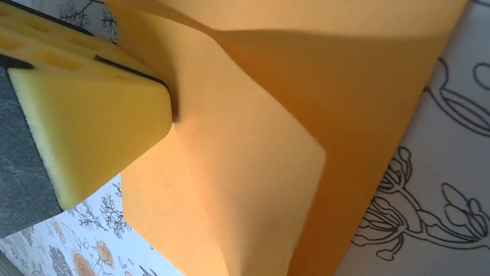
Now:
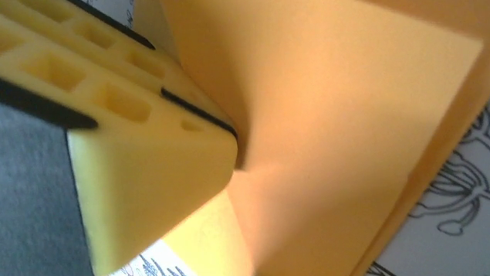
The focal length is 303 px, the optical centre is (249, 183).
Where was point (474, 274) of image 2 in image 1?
out of view
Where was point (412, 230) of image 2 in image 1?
[358, 255]
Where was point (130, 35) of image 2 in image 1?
moved
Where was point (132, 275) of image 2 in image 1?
out of view
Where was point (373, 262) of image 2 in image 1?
out of view
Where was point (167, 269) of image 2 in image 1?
out of view
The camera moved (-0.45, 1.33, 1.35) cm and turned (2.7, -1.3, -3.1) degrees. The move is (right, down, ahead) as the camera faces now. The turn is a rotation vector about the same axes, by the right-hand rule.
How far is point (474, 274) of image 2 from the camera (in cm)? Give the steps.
Same point in image 1: out of view, so can't triangulate
Depth ≈ 5.3 cm
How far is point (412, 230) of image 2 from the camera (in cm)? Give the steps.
Same point in image 1: (358, 255)
Lens distortion: small
With the camera's turn undone = (358, 255) rotated by (-2.7, 1.3, 3.1) degrees = (363, 277)
Parallax in x = 363 − 412 = -49 px
Pixels from centre = 363 − 249 = 114 px
Depth = (focal length × move right − pixels from centre × move ahead) / parallax = (303 × (-0.45) − 114 × 1.35) / (-49) = (-136.35 − 153.9) / (-49) = -290.25 / (-49) = 5.9 cm
